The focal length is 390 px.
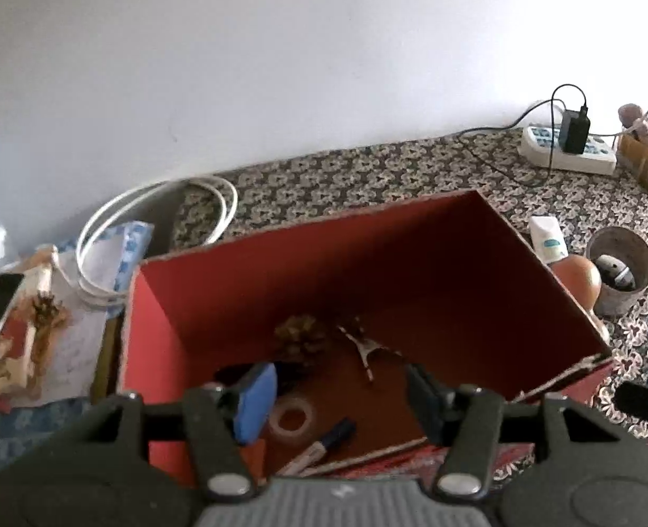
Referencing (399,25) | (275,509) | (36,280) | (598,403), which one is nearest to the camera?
(275,509)

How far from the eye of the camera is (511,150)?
1.918ft

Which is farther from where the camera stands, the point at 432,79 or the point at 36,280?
the point at 432,79

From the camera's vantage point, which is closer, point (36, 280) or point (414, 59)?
point (36, 280)

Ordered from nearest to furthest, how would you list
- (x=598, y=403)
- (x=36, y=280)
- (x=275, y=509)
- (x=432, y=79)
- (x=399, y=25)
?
(x=275, y=509) < (x=598, y=403) < (x=36, y=280) < (x=399, y=25) < (x=432, y=79)

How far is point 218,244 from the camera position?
286 mm

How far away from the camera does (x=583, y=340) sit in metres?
0.204

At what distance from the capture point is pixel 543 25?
0.508 m

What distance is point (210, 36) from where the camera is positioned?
1.537ft

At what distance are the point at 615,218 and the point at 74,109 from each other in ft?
2.689

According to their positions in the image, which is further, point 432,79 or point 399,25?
point 432,79

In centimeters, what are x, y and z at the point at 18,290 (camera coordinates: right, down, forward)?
(-42.4, 3.3, 41.9)

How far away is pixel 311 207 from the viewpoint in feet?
1.704

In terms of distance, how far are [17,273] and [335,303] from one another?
1.531 ft

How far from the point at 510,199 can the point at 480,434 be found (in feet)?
1.618

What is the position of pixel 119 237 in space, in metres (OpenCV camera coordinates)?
(-0.307, -0.041, 0.530)

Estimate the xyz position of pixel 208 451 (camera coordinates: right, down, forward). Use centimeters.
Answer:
(-2.3, 3.6, 6.8)

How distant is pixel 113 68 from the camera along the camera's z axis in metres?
0.461

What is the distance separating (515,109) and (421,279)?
1.570 feet

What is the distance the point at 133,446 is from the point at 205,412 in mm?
22

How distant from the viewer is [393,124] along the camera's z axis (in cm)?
61.5

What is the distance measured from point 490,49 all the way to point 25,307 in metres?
0.796

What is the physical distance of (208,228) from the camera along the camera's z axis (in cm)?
51.0
